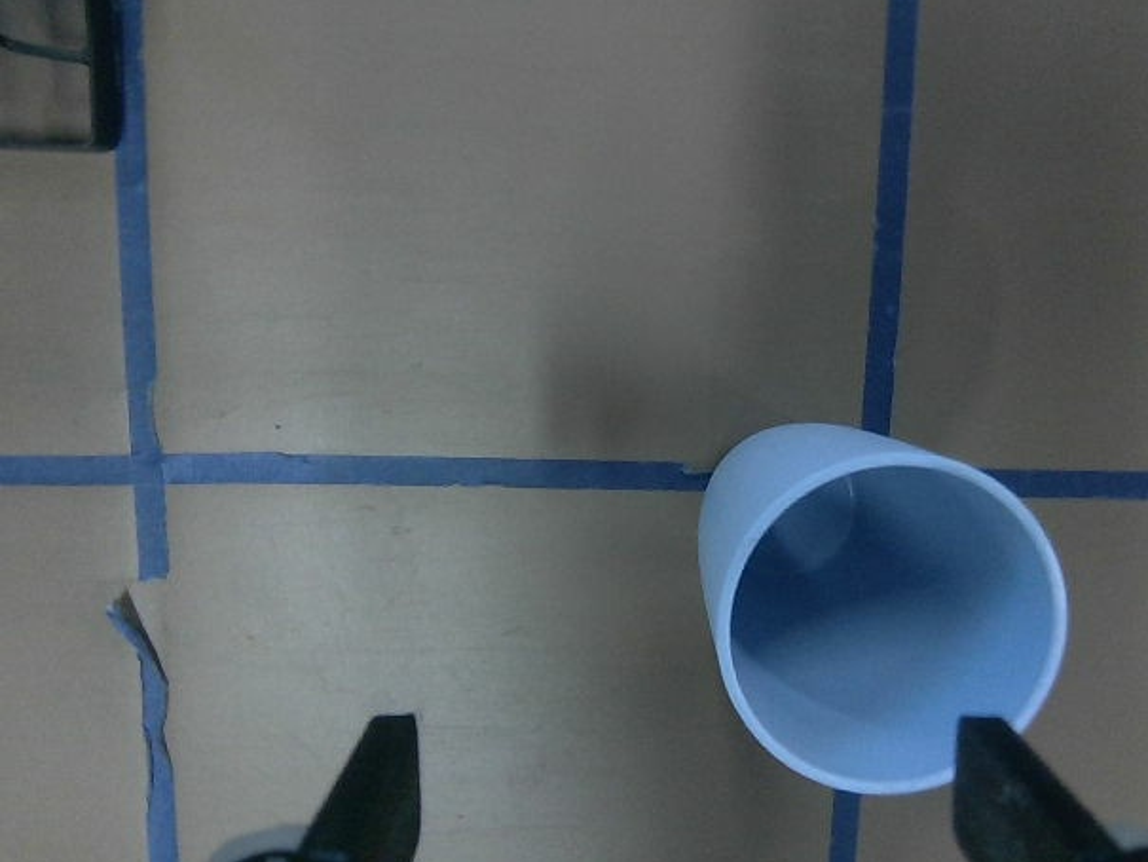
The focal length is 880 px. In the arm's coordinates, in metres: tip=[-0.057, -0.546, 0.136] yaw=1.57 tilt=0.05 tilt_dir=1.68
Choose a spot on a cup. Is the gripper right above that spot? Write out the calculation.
Cup: at (887, 597)
Going straight down, the gripper lands at: (631, 545)
Offset right in the image ~ 0.077 m
Offset up in the image ~ -0.010 m
Image right, in the arm's axes = (cos(yaw), sin(yaw)) = (cos(1.57), sin(1.57)) = (0.001, 1.000)
Image up, in the arm's axes = (-sin(yaw), cos(yaw)) = (-1.000, 0.001)
Move = offset right * image right + offset up * image up = 0.077 * (0.001, 1.000) + (-0.010) * (-1.000, 0.001) = (0.010, 0.077) m
New position = tip + move = (-0.057, -0.546) + (0.010, 0.077) = (-0.047, -0.469) m
Length of the move = sqrt(0.010**2 + 0.077**2) = 0.078 m
Lined up (within 0.02 m)? 0.078 >= 0.02, so no
